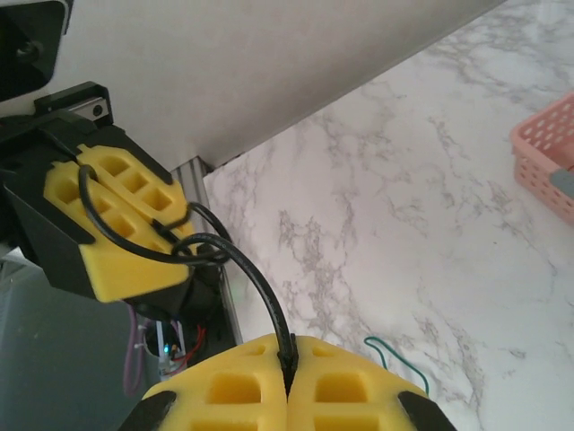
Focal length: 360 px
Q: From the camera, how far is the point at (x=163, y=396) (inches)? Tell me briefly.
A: The point at (x=163, y=396) lies at roughly 2.5 inches from the camera.
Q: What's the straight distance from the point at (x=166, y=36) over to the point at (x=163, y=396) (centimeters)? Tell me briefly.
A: The distance from the point at (x=166, y=36) to the point at (x=163, y=396) is 56.3 centimeters.
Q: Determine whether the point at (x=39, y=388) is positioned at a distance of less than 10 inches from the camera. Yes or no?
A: No.
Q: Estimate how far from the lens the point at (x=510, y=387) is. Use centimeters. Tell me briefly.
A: From where the picture was taken, the point at (x=510, y=387) is about 32.7 centimeters away.
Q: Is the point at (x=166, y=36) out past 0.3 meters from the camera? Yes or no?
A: Yes.
